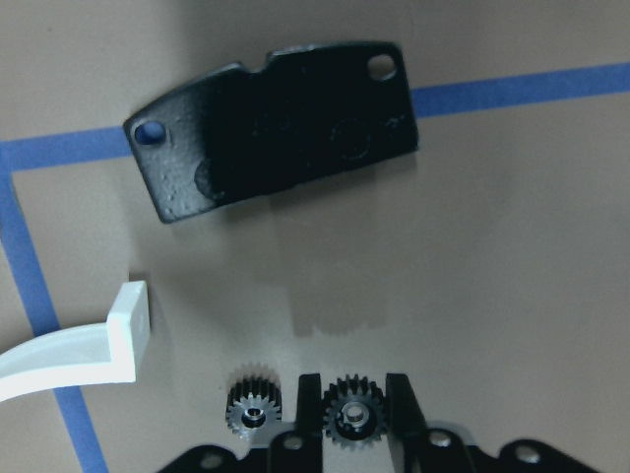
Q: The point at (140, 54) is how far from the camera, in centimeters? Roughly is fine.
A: Estimated at 14 cm.
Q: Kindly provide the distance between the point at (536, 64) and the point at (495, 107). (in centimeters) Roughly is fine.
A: Looks like 2 cm.
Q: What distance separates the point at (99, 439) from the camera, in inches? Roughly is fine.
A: That's 7 in.
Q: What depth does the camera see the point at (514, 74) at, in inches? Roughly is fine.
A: Close to 6 in.
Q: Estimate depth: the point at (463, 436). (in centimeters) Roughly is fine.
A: Roughly 20 cm.
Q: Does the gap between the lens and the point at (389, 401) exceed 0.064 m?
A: yep
